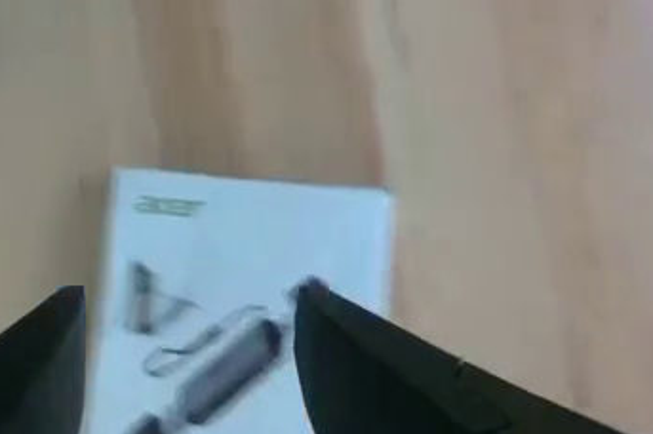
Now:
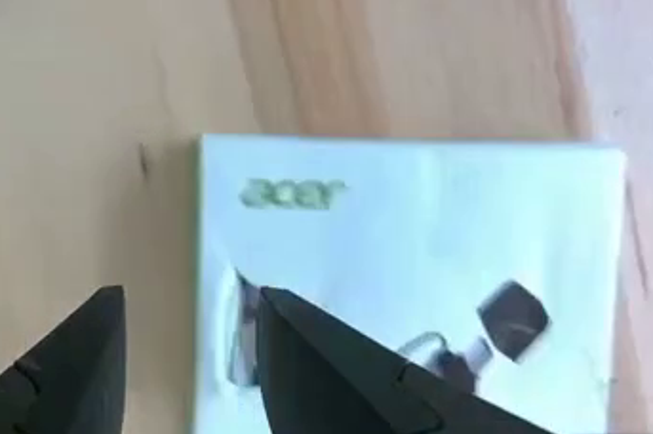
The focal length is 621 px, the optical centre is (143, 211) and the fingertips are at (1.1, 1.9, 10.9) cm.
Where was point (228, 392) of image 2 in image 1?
[117, 334]
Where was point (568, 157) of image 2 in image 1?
[353, 197]
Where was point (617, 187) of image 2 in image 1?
[384, 219]
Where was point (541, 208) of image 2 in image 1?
[335, 224]
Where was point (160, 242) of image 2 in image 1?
[85, 234]
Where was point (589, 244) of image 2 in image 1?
[364, 255]
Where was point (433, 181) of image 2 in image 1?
[266, 206]
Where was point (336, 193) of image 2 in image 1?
[198, 208]
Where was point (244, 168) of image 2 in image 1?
[141, 186]
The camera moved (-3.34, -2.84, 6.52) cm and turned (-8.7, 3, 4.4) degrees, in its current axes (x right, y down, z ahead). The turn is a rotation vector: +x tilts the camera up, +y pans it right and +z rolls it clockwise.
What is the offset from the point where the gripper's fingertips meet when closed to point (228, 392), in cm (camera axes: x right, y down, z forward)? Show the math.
In image 1: (117, 334)
Lens distortion: small
With the camera's turn undone = (117, 334) rotated by (8.7, -3, -4.4) degrees = (91, 241)
Disparity in y = 241 - 392 = -151 px
Pixels from centre = 241 - 211 = 30 px
Depth = (focal length * move down - pixels from centre * move ahead) / disparity = (621 * (-2.84) - 30 * 6.52) / (-151) = (-1763.64 - 195.6) / (-151) = -1959.24 / (-151) = 13.0 cm
Right of the camera = (x - centre x) * depth / focal length = (228 - 143) * 13.0 / 621 = 1.8 cm
Down from the camera = (y - centre y) * depth / focal length = (392 - 211) * 13.0 / 621 = 3.8 cm
Offset = (right, down, depth) - fingertips = (1.8, 3.8, 13.0) - (1.1, 1.9, 10.9) = (0.7, 1.9, 2.1) cm
If I closed now, would that point be between the fingertips? no
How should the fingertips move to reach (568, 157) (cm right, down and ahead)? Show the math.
In image 1: (353, 197)
Lens distortion: small
With the camera's turn undone = (353, 197) rotated by (8.7, -3, -4.4) degrees = (315, 88)
Disparity in x = 315 - 568 = -253 px
Pixels from centre = 315 - 143 = 172 px
Depth = (focal length * move right - pixels from centre * move ahead) / disparity = (621 * (-3.34) - 172 * 6.52) / (-253) = (-2074.14 - 1121.44) / (-253) = -3195.58 / (-253) = 12.6 cm
Right of the camera = (x - centre x) * depth / focal length = (568 - 143) * 12.6 / 621 = 8.6 cm
Down from the camera = (y - centre y) * depth / focal length = (157 - 211) * 12.6 / 621 = -1.1 cm
Offset = (right, down, depth) - fingertips = (8.6, -1.1, 12.6) - (1.1, 1.9, 10.9) = (7.5, -3.0, 1.7) cm
If I closed now, would that point be between the fingertips? no
